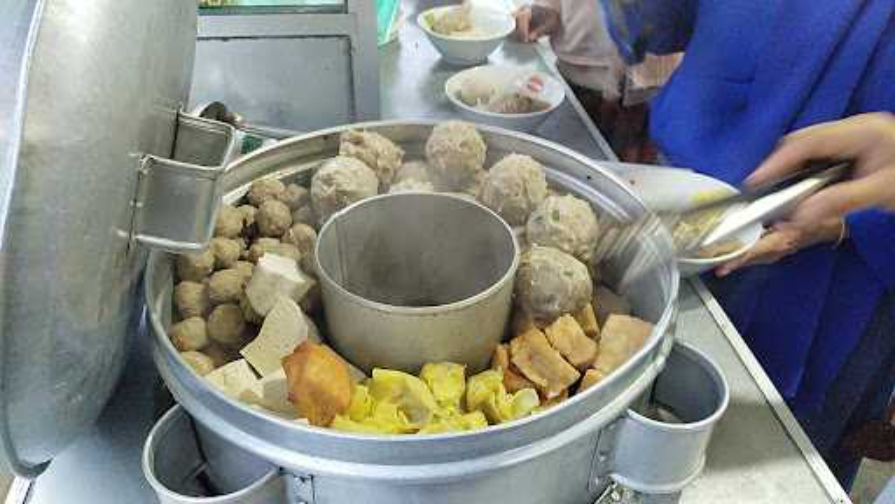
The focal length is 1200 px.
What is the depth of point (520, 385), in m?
0.933
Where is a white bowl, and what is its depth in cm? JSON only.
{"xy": [684, 198], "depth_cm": 113.5}
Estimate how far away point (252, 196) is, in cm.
108.0
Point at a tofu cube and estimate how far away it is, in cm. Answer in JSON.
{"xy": [277, 336], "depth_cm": 95.1}
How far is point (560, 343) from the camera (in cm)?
94.8
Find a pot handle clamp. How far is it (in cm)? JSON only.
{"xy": [182, 188], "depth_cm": 84.3}
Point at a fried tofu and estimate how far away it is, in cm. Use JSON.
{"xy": [317, 384], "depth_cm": 87.2}
